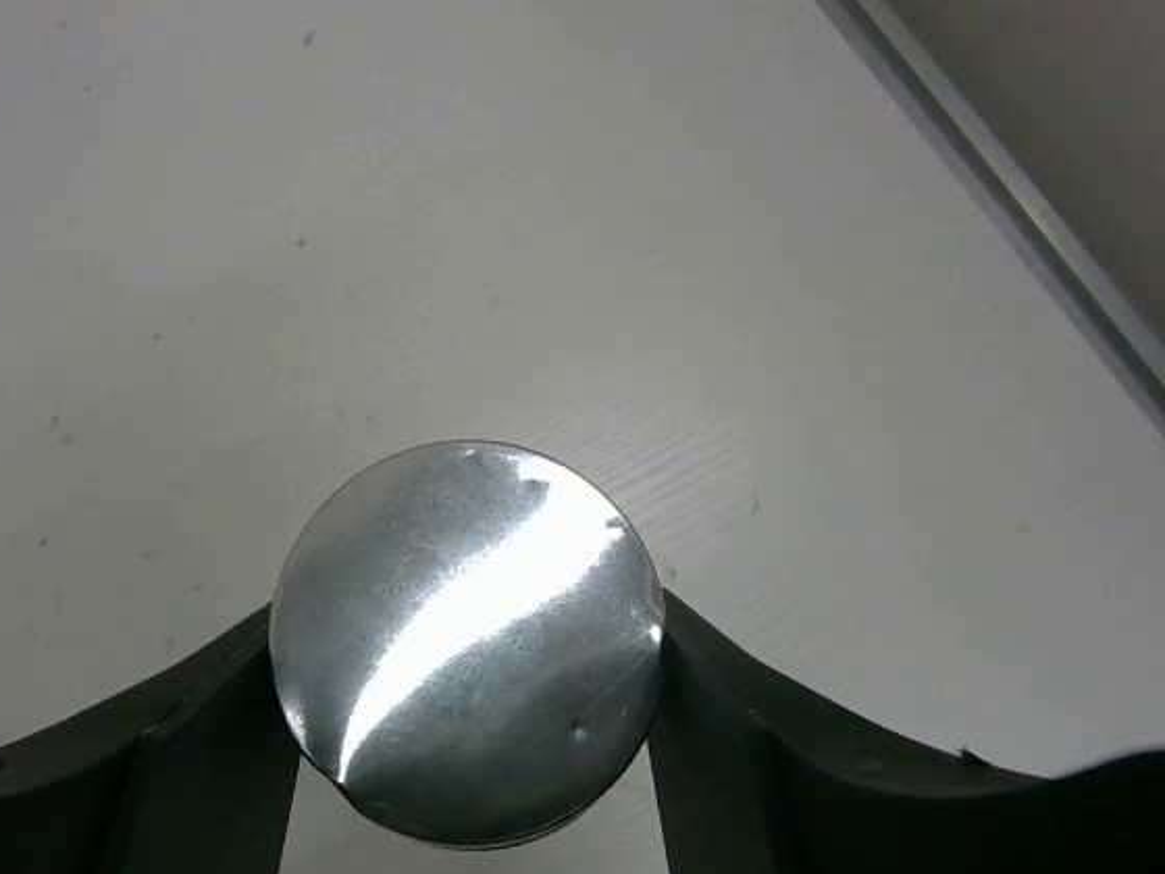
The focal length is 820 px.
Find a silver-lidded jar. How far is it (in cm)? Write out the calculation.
Position in the image: (458, 646)
Edges: (328, 499), (612, 783)
Apparent span = √((612 - 328)² + (783 - 499)²) = 402 px
Physical span ≈ 5.6 cm
Depth = focal length × physical span / apparent span = 820 × 5.6 / 402 = 11.4 cm
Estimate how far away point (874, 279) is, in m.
0.30
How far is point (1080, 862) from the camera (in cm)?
4.0
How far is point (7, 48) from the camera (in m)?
0.31
